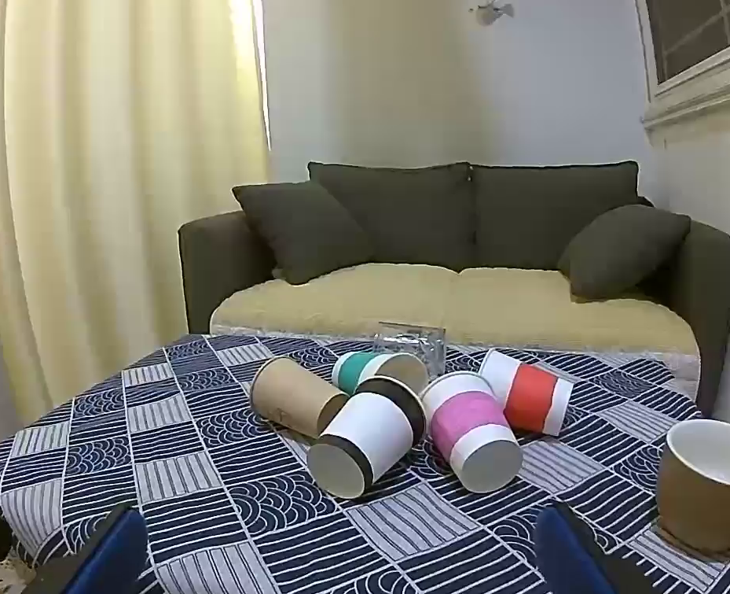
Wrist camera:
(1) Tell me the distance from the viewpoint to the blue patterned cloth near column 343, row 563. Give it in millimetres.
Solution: 282
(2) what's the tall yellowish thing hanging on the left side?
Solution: it's a curtain.
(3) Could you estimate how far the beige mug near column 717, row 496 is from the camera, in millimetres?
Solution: 232
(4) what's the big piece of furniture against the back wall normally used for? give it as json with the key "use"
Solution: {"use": "sitting"}
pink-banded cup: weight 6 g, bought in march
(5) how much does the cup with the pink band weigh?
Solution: the cup with the pink band weighs 6 g.
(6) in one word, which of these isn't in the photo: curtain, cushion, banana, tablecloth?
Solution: banana
